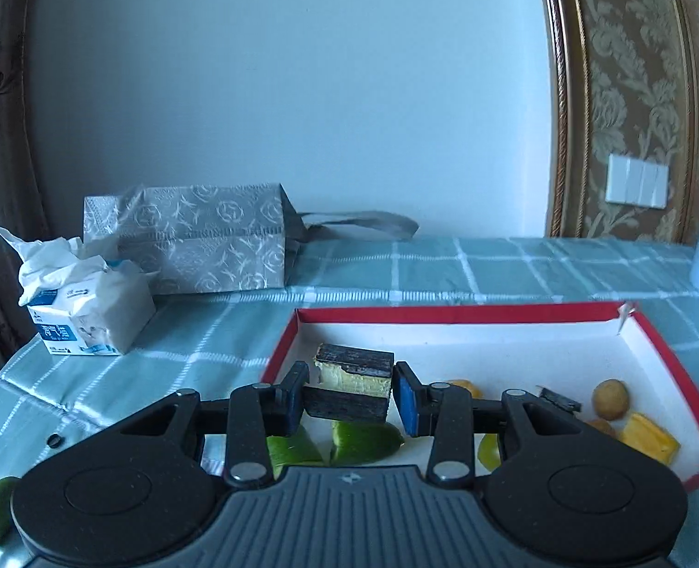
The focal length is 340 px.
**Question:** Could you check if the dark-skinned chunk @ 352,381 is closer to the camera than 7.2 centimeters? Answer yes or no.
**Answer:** no

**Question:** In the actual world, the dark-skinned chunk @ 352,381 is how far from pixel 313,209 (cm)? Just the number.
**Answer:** 57.4

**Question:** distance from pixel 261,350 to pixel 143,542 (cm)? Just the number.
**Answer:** 26.4

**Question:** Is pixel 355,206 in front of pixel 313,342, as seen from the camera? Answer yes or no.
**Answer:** no

